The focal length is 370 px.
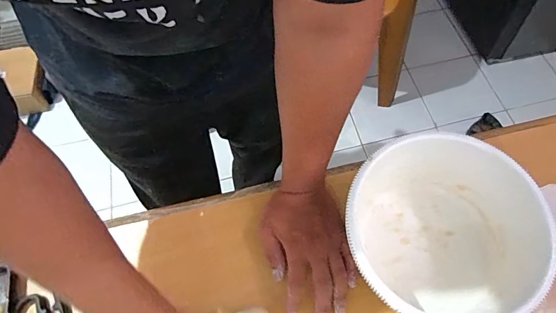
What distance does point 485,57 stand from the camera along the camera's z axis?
1563mm

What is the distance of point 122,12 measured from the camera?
0.992 feet

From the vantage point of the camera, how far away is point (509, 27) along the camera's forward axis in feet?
4.836

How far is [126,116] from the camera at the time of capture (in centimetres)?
60.4

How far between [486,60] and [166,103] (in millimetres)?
1465

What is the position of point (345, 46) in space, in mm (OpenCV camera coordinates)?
(58, -93, 311)

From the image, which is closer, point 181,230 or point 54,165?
point 54,165

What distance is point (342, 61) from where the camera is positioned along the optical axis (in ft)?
1.064

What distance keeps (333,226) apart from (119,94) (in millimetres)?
355

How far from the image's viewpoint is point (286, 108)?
1.288 ft

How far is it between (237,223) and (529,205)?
35.6 centimetres

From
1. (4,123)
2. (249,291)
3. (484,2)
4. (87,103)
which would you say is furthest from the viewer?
(484,2)

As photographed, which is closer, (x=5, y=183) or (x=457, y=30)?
(x=5, y=183)

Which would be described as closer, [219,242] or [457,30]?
[219,242]

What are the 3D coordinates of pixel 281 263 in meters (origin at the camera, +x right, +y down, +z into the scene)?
(0.007, 0.133, 0.469)

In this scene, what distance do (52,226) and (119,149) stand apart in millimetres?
326

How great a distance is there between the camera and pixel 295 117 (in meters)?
0.388

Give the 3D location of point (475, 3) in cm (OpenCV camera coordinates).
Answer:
(90.2, -69.7, 159.7)

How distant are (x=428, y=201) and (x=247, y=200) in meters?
0.248

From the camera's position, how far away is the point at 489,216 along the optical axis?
44.8cm

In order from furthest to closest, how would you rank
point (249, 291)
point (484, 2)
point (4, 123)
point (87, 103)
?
point (484, 2) > point (87, 103) > point (249, 291) > point (4, 123)

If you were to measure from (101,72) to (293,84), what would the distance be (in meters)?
0.311

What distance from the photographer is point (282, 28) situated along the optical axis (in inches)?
12.99
